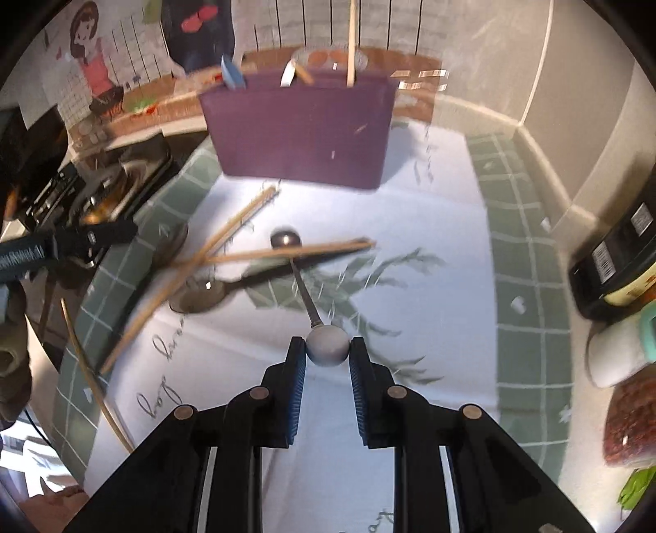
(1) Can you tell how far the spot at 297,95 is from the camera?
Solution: 16.3 cm.
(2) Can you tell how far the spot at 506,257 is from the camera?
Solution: 19.1 cm.
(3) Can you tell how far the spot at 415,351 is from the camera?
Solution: 15.9 cm.
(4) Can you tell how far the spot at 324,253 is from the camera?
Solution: 20.2 cm.
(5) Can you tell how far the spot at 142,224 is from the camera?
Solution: 21.3 cm.
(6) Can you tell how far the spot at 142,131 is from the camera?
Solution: 40.6 cm.
